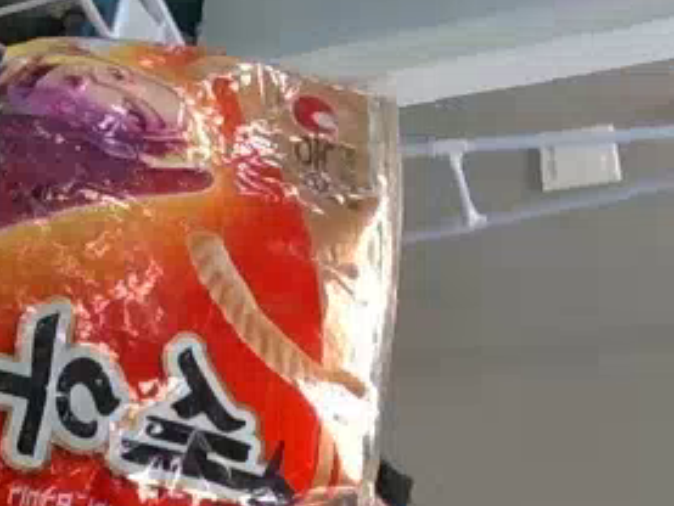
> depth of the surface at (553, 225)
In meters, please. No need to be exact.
1.4 metres
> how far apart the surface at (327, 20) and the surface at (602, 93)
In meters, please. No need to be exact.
0.6 metres
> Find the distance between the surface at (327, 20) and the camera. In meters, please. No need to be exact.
2.0 metres
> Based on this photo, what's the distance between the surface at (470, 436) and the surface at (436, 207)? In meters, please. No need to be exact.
0.4 metres
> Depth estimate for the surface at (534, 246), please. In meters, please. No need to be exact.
1.4 metres
